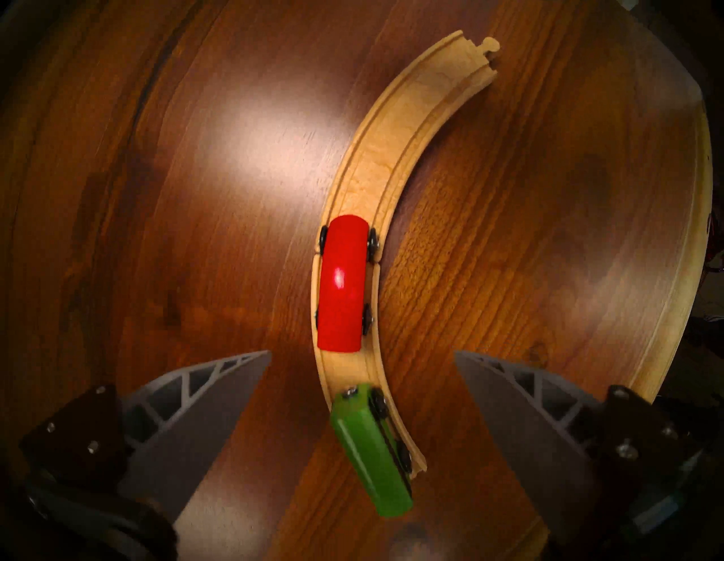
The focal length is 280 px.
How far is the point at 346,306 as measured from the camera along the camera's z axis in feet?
0.46

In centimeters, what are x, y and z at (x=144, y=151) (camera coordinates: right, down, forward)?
(-15.6, -9.4, 17.0)

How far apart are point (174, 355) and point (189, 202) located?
107mm

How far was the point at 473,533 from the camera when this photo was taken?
0.619ft

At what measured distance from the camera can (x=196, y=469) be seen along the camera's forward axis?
0.07m

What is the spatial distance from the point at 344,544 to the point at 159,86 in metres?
0.39

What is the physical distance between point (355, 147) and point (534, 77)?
13.7 centimetres

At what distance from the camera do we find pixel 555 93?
159 mm

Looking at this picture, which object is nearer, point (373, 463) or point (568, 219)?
point (373, 463)

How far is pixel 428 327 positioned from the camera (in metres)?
0.18

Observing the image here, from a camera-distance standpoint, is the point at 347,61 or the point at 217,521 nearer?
the point at 347,61

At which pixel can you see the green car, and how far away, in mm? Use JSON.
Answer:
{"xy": [372, 450], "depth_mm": 135}

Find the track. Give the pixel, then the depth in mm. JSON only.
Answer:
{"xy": [396, 156], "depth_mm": 155}

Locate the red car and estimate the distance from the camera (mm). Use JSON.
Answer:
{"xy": [342, 282], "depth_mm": 140}

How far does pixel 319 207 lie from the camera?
0.17m

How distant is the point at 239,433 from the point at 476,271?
19.9 cm

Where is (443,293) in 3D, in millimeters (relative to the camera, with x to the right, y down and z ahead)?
(53, 7, 173)

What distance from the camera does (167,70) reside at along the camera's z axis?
16.4 cm

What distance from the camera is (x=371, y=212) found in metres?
0.16

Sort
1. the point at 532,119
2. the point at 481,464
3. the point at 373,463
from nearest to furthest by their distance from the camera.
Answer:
1. the point at 373,463
2. the point at 532,119
3. the point at 481,464
